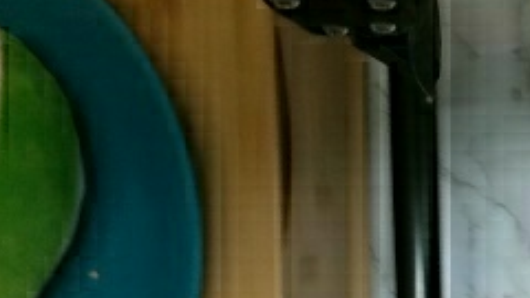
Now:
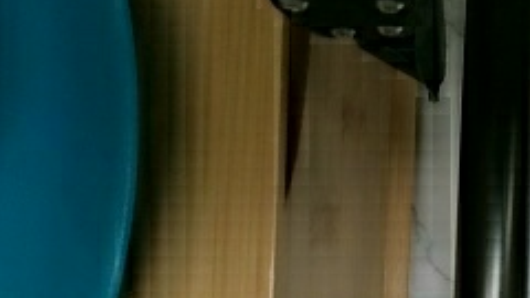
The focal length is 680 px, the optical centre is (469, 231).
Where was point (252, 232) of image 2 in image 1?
[267, 283]
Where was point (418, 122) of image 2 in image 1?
[369, 188]
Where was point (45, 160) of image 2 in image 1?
[138, 248]
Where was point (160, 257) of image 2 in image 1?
out of view
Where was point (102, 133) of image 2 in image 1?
[179, 233]
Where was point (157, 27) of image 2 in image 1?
[201, 164]
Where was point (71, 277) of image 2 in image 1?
out of view
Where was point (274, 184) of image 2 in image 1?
[279, 253]
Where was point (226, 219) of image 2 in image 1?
[251, 276]
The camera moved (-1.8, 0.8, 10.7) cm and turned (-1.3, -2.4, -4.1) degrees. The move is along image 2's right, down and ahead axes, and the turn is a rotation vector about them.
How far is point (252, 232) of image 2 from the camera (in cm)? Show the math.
Same point in image 1: (267, 283)
Lens distortion: small
Corrected for the turn = (267, 283) rotated by (1.3, 2.4, 4.1) degrees = (295, 254)
Parallax in x = 295 - 252 = 43 px
Pixels from centre = 295 - 469 = -174 px
Depth = (focal length * move right - pixels from centre * move ahead) / parallax = (680 * (-1.8) - (-174) * 10.7) / 43 = (-1224 - (-1861.8)) / 43 = 637.8 / 43 = 14.8 cm
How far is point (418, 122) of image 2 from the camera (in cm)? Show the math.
Same point in image 1: (369, 188)
Lens distortion: small
Corrected for the turn = (369, 188) rotated by (1.3, 2.4, 4.1) degrees = (402, 167)
Parallax in y = 167 - 122 = 45 px
Pixels from centre = 167 - 231 = -64 px
Depth = (focal length * move down - pixels from centre * move ahead) / parallax = (680 * 0.8 - (-64) * 10.7) / 45 = (544 - (-684.8)) / 45 = 1228.8 / 45 = 27.3 cm
